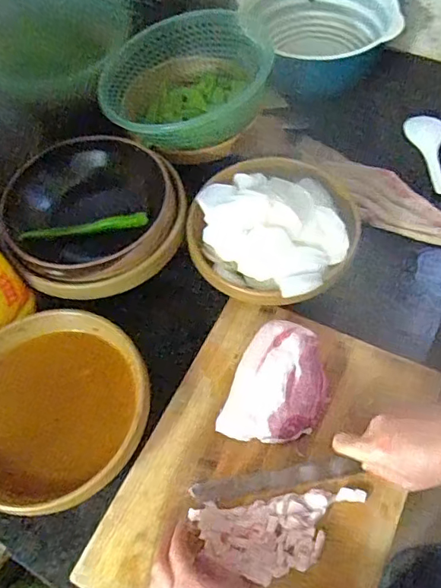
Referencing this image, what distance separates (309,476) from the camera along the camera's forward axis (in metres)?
0.556

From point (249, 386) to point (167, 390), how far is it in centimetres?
14.8

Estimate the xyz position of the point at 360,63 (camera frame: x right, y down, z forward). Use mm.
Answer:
(267, -441, 953)

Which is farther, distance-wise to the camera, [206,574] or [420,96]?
[420,96]

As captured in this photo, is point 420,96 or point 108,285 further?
point 420,96

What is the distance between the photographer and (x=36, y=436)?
597 millimetres

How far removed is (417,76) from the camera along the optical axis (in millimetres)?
944

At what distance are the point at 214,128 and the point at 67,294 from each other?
31.2 centimetres

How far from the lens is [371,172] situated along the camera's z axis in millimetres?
792

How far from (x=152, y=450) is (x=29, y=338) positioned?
213 mm

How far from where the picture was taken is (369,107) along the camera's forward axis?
0.880 metres

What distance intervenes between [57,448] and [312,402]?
295 millimetres

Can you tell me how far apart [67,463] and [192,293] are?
261 millimetres

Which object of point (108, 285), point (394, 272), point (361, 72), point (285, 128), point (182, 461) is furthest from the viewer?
point (361, 72)

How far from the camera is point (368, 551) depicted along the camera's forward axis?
0.525m

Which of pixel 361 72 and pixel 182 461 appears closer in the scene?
pixel 182 461

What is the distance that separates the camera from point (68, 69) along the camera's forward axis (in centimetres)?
79.5

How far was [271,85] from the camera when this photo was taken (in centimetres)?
88.7

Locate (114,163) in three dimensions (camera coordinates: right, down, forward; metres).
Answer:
(-0.150, -0.185, 0.723)

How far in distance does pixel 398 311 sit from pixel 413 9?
1.897 feet

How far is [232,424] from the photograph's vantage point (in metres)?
0.577

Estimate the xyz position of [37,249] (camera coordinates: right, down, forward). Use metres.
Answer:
(-0.241, -0.060, 0.679)

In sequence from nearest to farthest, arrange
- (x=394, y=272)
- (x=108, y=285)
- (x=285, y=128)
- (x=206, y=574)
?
1. (x=206, y=574)
2. (x=108, y=285)
3. (x=394, y=272)
4. (x=285, y=128)
